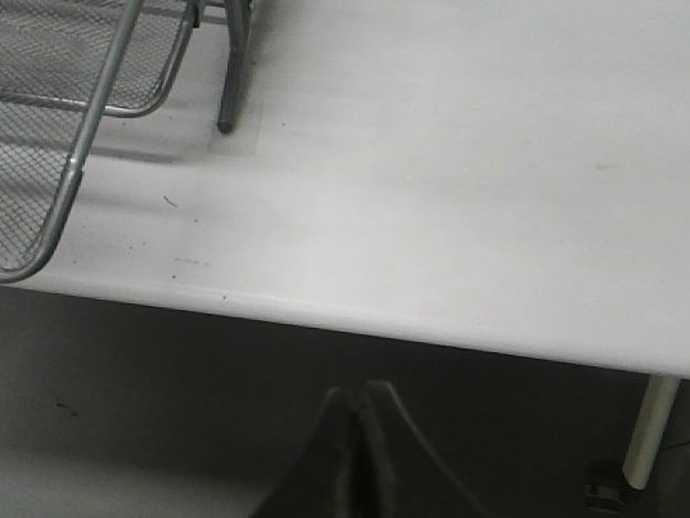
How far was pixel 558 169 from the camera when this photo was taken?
398 millimetres

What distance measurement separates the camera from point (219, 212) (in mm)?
382

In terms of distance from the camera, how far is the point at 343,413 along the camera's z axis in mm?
100

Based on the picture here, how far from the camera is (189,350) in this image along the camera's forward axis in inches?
44.91

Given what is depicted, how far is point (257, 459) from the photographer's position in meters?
1.07

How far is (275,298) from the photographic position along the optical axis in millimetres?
361

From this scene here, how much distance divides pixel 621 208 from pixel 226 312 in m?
0.25

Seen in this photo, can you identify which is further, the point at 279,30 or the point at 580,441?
the point at 580,441

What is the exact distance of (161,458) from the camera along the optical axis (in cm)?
107.2

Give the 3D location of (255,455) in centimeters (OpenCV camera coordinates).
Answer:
(-15.2, 33.2, 107.2)

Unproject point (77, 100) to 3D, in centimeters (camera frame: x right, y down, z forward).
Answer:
(-15.0, -8.9, 36.2)

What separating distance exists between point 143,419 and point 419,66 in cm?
87.6

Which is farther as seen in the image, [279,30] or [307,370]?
[307,370]

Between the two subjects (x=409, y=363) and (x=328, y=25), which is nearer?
(x=328, y=25)

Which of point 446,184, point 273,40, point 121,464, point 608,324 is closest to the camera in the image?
point 608,324

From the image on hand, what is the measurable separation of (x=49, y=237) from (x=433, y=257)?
207 millimetres

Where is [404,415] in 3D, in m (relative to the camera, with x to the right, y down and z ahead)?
(0.009, 0.024, 0.098)

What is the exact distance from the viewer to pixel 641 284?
0.37 m

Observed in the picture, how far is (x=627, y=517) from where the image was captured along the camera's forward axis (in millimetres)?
1027

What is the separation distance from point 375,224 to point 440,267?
0.153 feet

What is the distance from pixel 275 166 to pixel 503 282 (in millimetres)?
155

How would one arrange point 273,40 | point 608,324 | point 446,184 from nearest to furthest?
1. point 608,324
2. point 446,184
3. point 273,40

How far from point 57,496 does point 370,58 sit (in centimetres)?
95.0
